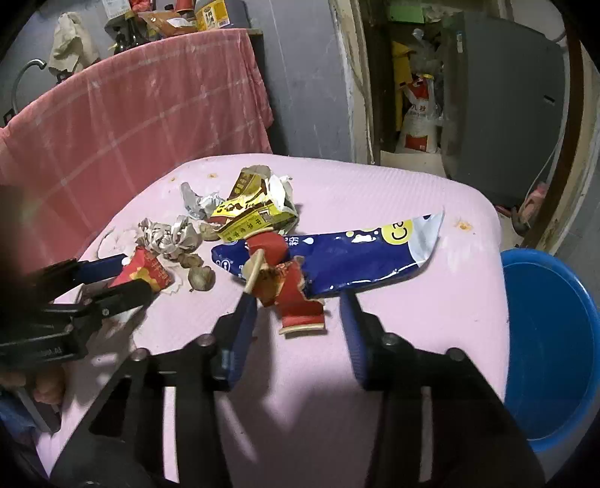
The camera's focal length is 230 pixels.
distance from camera to the spot at [266, 41] (cm)?

It's 44.7 centimeters away.

Is the spot at [160, 314] in front of the spot at [195, 211], as seen from the camera? Write 1 for yes and 0 for no.

1

Tell me the distance between the camera and the spot at [347, 390]. In cm, please.

The depth is 8.6 centimeters.

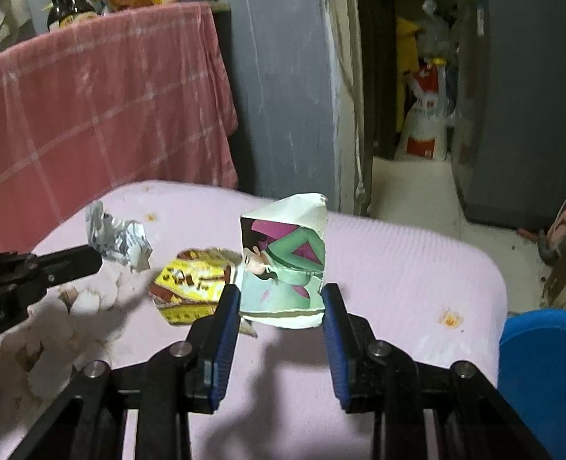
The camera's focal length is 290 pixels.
distance from camera to the spot at [440, 252] (cm)?

It's 19.7 centimeters away.

Is the spot at [97, 252] in front of the spot at [308, 181], as seen from the camera? Write 1 for yes and 0 for no.

1

Tell me the distance between the camera and the spot at [376, 301]. In cm, please.

The depth is 17.0 centimeters.

